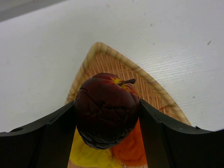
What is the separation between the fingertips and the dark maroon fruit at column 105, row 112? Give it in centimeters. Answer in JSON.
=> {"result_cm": 4.1}
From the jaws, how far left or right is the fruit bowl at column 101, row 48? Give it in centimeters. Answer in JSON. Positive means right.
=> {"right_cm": -1.0}
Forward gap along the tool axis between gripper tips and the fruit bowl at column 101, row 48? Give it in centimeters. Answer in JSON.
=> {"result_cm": 7.0}
